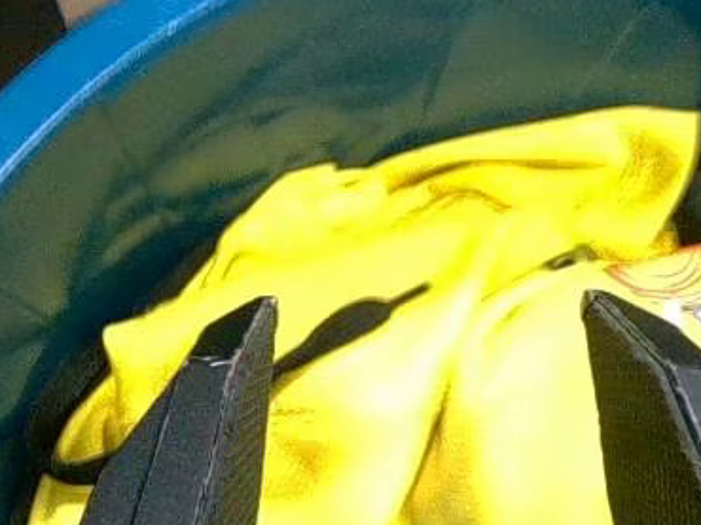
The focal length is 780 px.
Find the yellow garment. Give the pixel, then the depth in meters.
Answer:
(482,400), 0.181 meters

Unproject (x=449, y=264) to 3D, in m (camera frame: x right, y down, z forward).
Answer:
(0.027, 0.000, 0.210)

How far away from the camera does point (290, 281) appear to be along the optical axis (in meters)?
0.202

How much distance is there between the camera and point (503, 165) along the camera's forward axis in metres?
0.230

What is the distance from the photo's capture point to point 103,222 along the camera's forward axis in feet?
0.606

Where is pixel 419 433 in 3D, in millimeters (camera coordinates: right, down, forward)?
(15, 38, 175)

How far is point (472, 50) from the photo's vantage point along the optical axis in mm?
212

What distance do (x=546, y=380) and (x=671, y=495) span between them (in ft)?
0.343

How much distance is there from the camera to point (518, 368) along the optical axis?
188 mm

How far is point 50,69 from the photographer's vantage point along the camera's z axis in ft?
0.489

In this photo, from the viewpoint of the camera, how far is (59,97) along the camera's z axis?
14.6 cm

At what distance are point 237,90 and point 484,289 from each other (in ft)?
0.272

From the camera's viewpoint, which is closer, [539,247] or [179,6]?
[179,6]

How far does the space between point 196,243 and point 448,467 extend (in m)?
0.101

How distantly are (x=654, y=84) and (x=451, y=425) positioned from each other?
12.9 cm

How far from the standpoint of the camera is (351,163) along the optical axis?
23.8 centimetres
